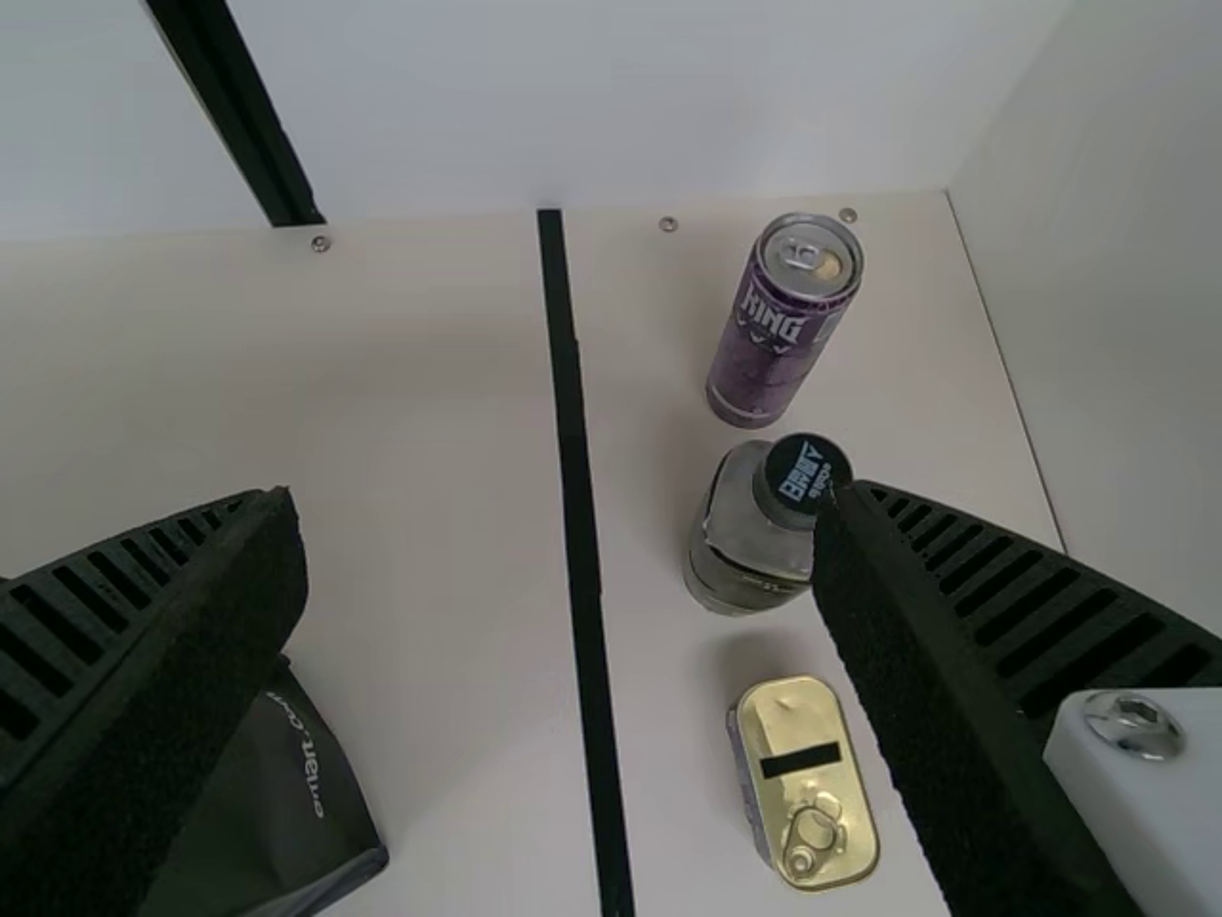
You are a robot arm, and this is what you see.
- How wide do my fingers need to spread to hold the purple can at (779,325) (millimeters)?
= 54
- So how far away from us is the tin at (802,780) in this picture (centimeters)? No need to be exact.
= 38
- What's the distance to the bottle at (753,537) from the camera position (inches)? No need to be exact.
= 13
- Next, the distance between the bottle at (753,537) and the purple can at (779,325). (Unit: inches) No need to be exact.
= 5
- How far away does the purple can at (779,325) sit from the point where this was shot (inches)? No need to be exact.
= 15
